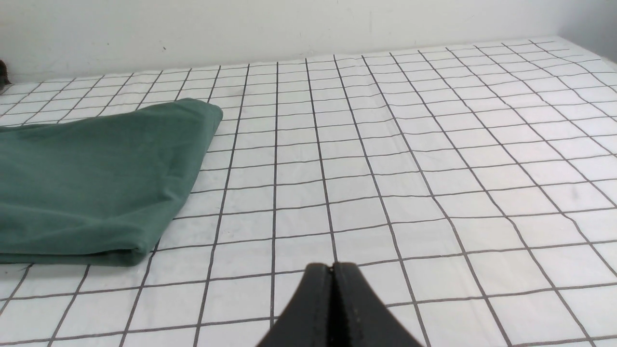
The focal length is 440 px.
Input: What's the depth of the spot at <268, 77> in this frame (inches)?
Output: Around 26.6 inches.
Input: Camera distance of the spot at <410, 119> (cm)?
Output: I'd estimate 53.0 centimetres.
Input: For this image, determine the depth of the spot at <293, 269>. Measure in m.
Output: It's roughly 0.329 metres from the lens.
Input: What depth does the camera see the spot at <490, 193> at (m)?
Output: It's about 0.397 metres away.
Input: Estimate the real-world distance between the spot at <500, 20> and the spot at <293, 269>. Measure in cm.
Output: The distance is about 62.9 centimetres.
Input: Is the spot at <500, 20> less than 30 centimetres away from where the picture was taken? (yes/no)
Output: No
